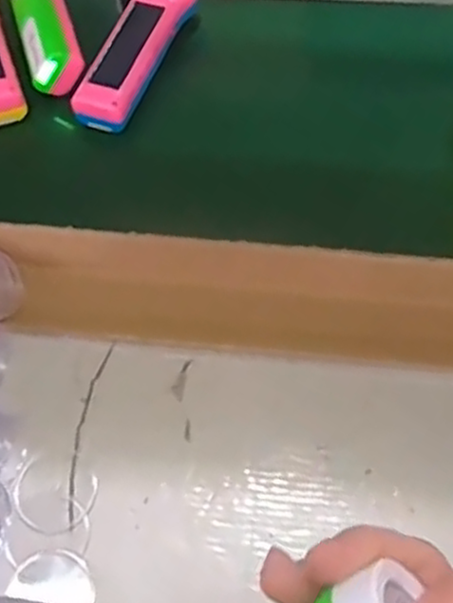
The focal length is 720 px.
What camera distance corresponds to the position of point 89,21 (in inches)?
25.40

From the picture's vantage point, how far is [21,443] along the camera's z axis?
0.419m

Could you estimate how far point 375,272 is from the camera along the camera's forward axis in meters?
0.422

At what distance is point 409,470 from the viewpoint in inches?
15.95

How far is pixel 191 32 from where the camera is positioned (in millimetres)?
599

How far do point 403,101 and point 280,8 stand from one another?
14.0 centimetres

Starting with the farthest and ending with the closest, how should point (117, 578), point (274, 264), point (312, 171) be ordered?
point (312, 171) > point (274, 264) > point (117, 578)

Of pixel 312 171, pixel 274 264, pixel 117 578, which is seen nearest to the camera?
pixel 117 578

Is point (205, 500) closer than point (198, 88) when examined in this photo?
Yes

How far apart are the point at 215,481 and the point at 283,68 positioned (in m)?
0.355

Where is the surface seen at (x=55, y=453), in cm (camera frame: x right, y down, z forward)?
(-9.8, 8.7, 41.6)

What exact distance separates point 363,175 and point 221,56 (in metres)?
0.159

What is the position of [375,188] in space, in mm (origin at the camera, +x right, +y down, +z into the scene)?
(117, -90, 561)

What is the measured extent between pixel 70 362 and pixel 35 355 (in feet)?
0.074

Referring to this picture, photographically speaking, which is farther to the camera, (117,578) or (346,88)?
(346,88)

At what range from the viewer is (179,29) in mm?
594

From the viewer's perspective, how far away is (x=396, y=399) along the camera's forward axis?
423mm

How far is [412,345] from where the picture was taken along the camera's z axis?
0.428 metres

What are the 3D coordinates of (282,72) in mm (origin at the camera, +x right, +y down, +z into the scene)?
(47, -193, 594)

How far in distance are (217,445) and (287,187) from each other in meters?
0.249

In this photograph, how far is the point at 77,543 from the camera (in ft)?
1.299

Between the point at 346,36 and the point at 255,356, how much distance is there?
312 mm

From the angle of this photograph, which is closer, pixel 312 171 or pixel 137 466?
pixel 137 466
